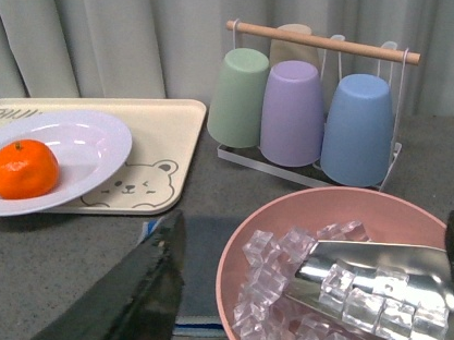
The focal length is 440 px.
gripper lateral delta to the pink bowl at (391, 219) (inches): right 3.9
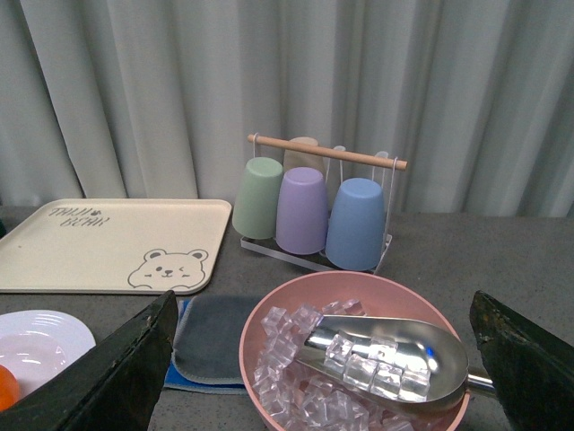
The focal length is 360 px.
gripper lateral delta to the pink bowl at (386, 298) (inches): right 3.9
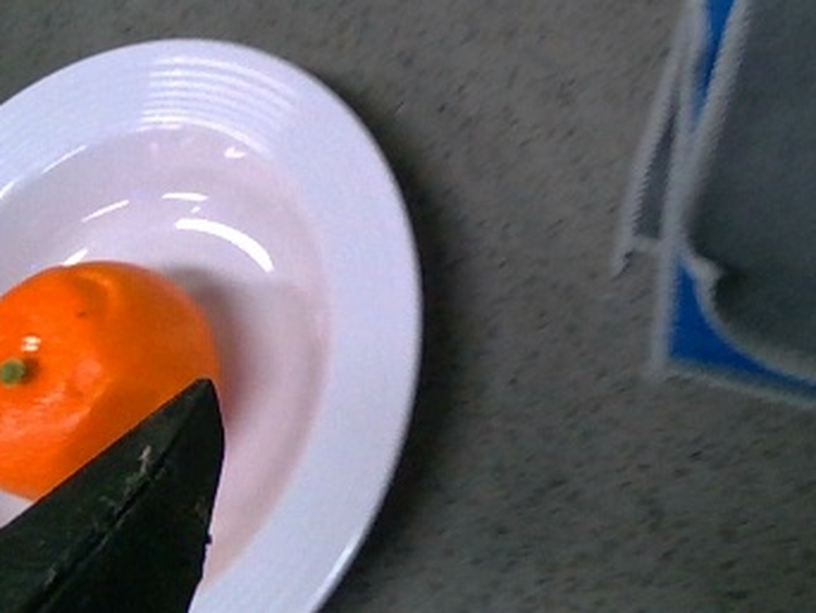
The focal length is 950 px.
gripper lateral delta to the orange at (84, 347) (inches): left 5.1
